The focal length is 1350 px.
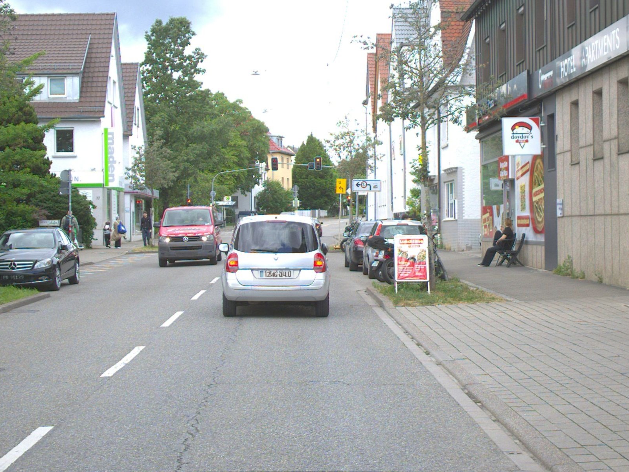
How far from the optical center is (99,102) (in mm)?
70602

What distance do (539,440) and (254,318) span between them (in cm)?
1182

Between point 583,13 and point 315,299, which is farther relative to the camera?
point 583,13

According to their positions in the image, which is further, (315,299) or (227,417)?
(315,299)

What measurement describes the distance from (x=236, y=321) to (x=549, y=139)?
14164mm

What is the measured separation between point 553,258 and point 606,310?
41.4ft

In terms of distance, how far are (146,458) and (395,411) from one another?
9.12 ft

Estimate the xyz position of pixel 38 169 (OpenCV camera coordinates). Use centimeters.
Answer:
(-1209, -289, 5884)

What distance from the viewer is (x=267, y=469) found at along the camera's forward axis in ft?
27.6

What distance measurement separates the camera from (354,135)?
58.5m

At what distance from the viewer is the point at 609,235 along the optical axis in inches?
1057

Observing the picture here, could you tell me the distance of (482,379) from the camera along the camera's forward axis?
12.9m

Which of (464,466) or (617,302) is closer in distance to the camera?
(464,466)

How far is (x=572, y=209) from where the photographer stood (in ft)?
99.6

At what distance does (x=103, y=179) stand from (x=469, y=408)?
60524mm

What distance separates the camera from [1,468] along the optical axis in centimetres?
840

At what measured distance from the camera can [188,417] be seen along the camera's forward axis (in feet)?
34.3

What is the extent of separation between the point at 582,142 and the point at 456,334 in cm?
1237

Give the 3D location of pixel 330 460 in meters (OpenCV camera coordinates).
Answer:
(0.10, 1.44, 8.74)

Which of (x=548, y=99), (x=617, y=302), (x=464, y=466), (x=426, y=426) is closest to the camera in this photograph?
(x=464, y=466)

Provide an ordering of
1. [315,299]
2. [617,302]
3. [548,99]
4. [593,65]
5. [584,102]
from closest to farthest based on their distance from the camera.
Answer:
1. [315,299]
2. [617,302]
3. [593,65]
4. [584,102]
5. [548,99]

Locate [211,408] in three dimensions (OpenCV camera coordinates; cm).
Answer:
(-84, 140, 1100)

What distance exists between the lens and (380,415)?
424 inches
